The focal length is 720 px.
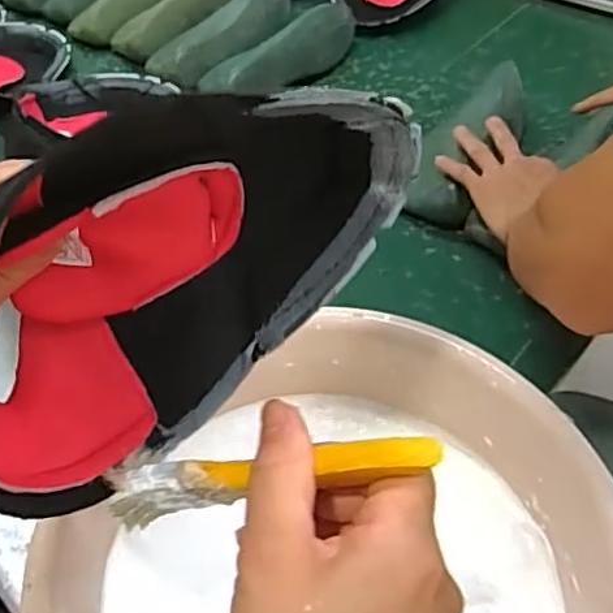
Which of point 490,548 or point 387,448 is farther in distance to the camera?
point 490,548

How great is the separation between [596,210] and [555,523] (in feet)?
0.63

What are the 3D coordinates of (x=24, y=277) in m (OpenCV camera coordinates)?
(-0.121, -0.012, 0.299)

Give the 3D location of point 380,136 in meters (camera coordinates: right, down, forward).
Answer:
(0.032, -0.076, 0.320)

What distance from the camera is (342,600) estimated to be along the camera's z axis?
23.7 centimetres

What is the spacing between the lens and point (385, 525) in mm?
251

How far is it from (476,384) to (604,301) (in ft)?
0.40

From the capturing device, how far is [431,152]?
768 millimetres

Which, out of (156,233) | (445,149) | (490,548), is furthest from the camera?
(445,149)

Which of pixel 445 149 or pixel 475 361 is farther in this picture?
pixel 445 149

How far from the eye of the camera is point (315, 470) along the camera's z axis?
0.27 m

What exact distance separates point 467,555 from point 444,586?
0.23 m

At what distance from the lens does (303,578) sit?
0.24 m

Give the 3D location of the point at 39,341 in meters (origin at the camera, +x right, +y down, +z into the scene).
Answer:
(-0.124, 0.016, 0.328)

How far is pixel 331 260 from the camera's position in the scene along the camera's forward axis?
36.3cm

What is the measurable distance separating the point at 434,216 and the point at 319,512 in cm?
52.1

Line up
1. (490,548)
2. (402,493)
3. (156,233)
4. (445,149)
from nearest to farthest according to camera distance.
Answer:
(402,493), (156,233), (490,548), (445,149)

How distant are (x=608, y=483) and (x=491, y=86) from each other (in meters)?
0.54

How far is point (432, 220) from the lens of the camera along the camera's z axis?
2.540 ft

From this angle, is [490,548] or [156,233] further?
[490,548]

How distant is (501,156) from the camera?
710 mm

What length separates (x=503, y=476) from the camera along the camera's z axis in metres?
0.49

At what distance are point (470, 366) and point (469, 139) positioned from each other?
346 millimetres
